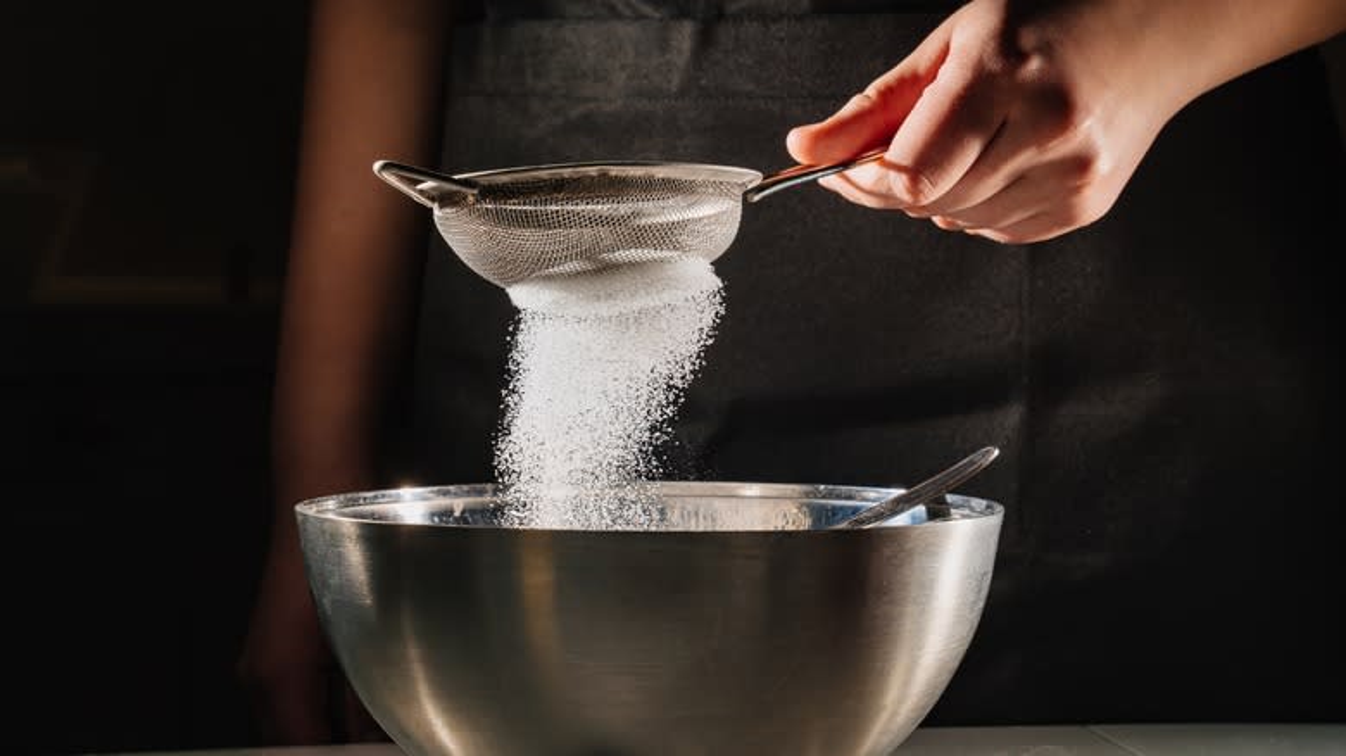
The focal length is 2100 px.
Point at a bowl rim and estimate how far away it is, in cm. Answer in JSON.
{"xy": [668, 485], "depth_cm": 74.4}
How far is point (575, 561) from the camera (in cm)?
58.3
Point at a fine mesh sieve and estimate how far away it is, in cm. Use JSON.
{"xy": [589, 213], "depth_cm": 77.2}
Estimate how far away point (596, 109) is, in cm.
100.6
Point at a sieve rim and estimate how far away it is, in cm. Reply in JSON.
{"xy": [616, 168], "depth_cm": 74.0}
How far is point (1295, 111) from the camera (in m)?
1.000
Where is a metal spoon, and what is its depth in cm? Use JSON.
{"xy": [922, 491], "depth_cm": 70.0}
